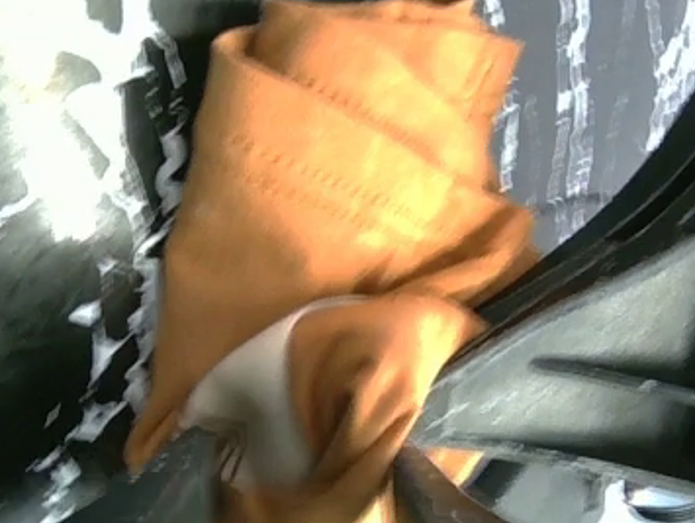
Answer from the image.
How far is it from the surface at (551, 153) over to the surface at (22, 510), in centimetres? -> 20.9
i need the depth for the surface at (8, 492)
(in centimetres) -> 12.1
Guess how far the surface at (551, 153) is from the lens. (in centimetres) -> 27.1
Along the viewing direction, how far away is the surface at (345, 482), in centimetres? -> 13.1
